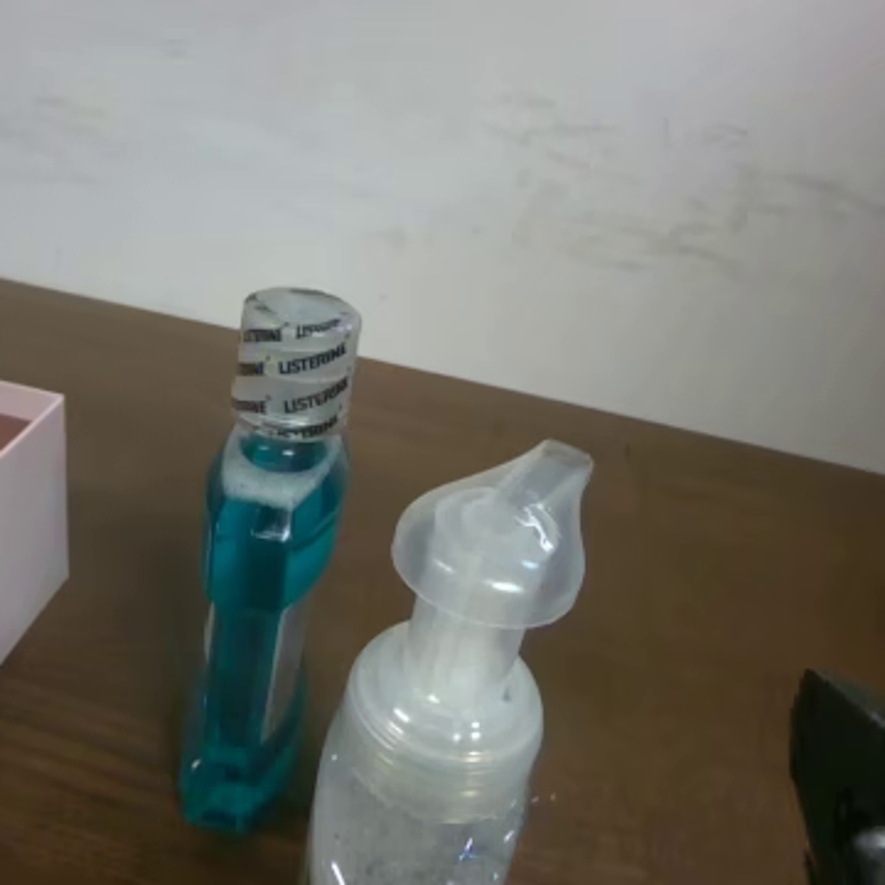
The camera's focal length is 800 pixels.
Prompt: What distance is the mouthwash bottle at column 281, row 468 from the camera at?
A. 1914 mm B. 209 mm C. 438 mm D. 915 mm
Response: B.

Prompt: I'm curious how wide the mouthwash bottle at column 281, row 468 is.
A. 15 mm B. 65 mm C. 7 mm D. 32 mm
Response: D.

